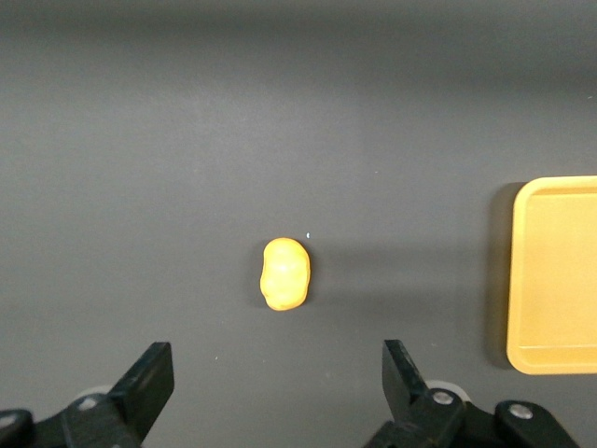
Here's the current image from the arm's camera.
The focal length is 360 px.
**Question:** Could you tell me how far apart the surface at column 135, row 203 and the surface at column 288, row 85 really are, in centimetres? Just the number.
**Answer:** 26.1

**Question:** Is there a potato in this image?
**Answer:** Yes

